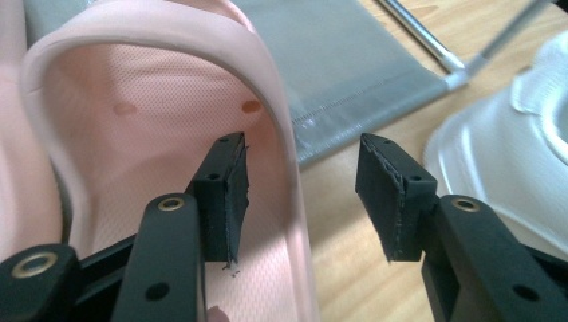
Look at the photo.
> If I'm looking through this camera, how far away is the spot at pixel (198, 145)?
The camera sees the spot at pixel (198, 145) at a depth of 6.3 inches.
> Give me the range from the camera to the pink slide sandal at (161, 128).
The pink slide sandal at (161, 128) has a depth from the camera of 6.2 inches.
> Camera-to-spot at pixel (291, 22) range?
Along the camera's viewing axis, the spot at pixel (291, 22) is 9.0 inches out.
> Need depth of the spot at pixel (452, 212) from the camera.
In camera coordinates, the spot at pixel (452, 212) has a depth of 2.8 inches.
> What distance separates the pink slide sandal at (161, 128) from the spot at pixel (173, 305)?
distance from the pink slide sandal at (161, 128) to the spot at pixel (173, 305) is roughly 5.0 inches
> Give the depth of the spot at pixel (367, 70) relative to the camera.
In this image, the depth of the spot at pixel (367, 70) is roughly 8.6 inches.
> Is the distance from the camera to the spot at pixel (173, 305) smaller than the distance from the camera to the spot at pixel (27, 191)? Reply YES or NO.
YES.
